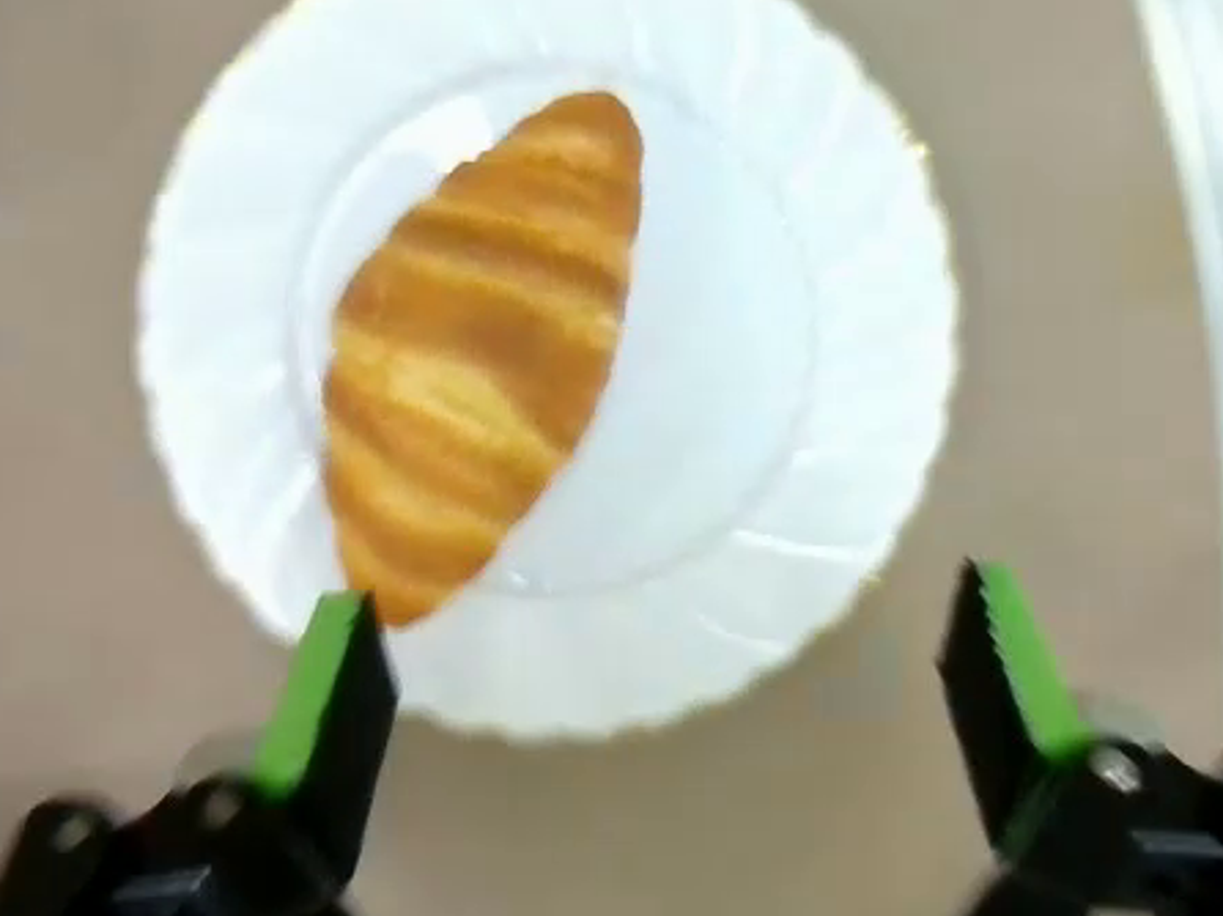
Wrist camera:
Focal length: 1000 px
Locate the plate at [739, 489] first; is the bread on its left or right side in the image? Return JSON. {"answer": "left"}
With the gripper camera view in mind, would the bread be narrower than 3 cm? Return JSON. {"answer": false}
Up or down: where is the bread in the image relative to the plate at [739, 489]? Return JSON. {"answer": "up"}
